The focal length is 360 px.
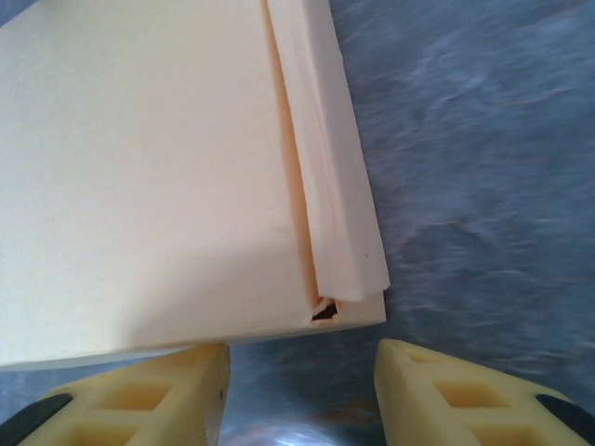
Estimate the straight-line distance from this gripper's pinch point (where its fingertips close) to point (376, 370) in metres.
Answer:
0.019

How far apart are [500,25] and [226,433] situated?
139 millimetres

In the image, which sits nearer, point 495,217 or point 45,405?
point 45,405

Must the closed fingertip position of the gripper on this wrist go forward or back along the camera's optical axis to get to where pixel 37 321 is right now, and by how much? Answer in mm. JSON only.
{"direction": "forward", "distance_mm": 22}

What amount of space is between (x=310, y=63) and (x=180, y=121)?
0.040m

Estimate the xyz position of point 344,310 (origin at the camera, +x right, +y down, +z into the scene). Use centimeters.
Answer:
(0.9, 1.9, 7.6)

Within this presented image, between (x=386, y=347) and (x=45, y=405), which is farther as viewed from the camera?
(x=386, y=347)

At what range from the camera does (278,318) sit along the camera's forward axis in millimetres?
78

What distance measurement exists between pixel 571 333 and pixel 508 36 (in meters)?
0.072

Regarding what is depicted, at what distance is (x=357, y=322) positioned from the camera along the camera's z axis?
0.082m

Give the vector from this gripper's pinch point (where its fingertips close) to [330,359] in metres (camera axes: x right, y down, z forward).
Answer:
(0.008, 0.004, 0.007)

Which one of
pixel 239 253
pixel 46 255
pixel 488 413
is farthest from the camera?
pixel 46 255

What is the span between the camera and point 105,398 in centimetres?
6.4

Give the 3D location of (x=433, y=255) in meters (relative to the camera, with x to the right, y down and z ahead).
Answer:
(0.034, 0.009, 0.092)

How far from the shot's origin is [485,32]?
9.2 cm

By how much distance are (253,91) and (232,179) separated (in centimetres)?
2.2

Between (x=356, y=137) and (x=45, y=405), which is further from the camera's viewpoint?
(x=356, y=137)

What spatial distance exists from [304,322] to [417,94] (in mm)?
67

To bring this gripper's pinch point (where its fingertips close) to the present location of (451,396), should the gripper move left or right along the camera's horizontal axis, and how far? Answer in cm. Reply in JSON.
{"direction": "right", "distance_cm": 2.9}

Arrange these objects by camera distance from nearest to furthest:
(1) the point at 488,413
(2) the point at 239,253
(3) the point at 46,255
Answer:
1. (1) the point at 488,413
2. (2) the point at 239,253
3. (3) the point at 46,255

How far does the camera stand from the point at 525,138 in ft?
0.282

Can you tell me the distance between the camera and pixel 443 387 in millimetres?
70

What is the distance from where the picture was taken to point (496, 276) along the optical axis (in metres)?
0.086

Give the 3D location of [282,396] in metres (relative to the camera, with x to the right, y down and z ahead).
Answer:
(-0.006, 0.052, 0.106)

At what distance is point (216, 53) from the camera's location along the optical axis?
9.5cm

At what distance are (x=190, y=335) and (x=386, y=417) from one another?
5.0 cm

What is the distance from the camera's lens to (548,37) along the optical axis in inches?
3.38
